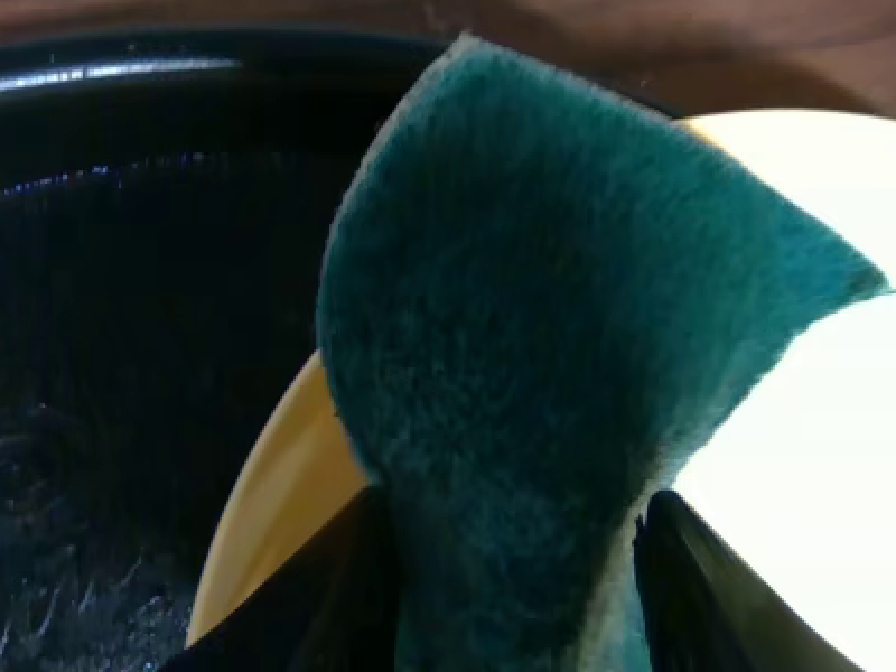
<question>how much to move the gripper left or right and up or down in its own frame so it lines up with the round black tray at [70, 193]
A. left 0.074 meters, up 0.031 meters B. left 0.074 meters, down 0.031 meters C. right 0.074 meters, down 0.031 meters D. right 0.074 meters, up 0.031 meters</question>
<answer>A. left 0.074 meters, up 0.031 meters</answer>
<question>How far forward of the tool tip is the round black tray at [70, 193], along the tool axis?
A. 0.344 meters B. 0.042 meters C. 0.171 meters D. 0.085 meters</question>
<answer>B. 0.042 meters</answer>
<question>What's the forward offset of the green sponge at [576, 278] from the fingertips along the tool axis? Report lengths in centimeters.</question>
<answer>0.5 centimeters</answer>
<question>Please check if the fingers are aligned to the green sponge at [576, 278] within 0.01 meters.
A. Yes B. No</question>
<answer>B. No</answer>
